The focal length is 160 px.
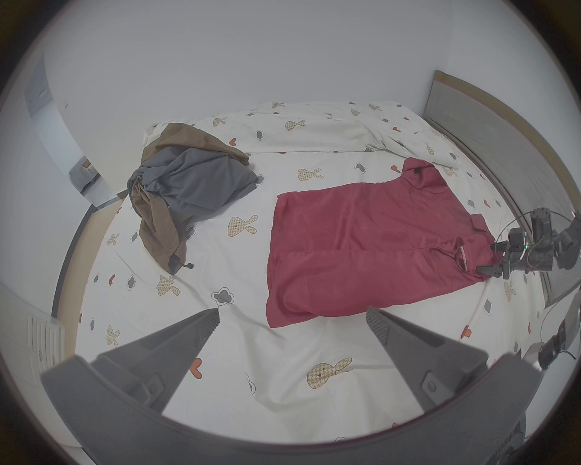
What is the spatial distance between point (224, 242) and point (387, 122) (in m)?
0.935

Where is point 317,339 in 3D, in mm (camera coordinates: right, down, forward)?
(46, 180, 233)

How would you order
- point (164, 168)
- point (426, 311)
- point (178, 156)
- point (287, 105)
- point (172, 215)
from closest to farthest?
point (426, 311)
point (164, 168)
point (178, 156)
point (172, 215)
point (287, 105)

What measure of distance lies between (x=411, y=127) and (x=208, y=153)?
906mm

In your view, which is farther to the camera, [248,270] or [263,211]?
[263,211]

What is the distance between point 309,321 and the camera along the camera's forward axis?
0.834 feet

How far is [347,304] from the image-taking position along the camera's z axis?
24.8 cm

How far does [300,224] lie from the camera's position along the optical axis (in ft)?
1.202

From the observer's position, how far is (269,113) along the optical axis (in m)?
0.700

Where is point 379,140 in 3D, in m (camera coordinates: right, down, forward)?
(0.345, -0.361, 0.503)

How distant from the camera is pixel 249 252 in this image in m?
0.352

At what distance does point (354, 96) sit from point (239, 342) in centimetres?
127.8

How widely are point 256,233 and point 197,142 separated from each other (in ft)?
0.893

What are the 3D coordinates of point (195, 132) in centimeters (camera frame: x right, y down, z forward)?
(-23.5, -25.1, 31.2)

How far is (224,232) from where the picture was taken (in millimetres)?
388

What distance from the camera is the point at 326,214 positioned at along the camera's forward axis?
374mm

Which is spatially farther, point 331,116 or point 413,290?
point 331,116

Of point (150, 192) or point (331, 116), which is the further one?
point (331, 116)

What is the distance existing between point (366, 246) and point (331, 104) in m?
0.841

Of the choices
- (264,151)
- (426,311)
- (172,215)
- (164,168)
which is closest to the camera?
(426,311)

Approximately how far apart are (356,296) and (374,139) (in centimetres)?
58.0

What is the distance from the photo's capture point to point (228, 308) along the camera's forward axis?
0.272 metres

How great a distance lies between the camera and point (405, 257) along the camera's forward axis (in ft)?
0.949
